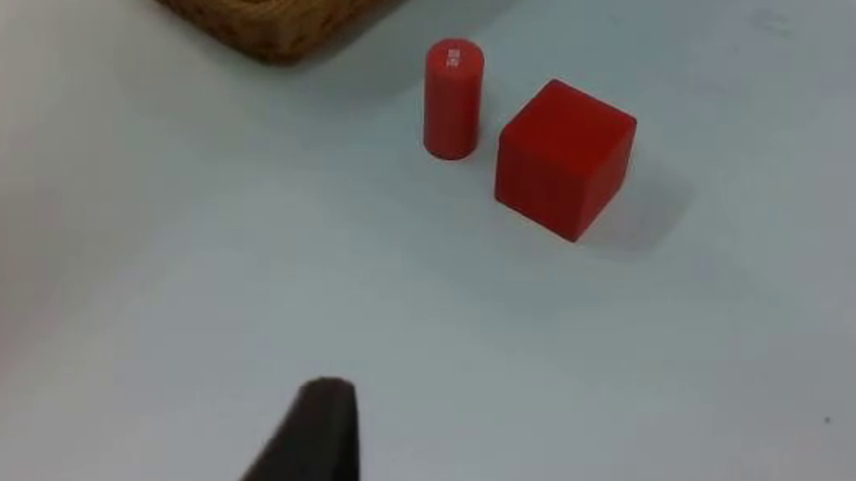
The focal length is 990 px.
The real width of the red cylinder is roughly 0.028 meters.
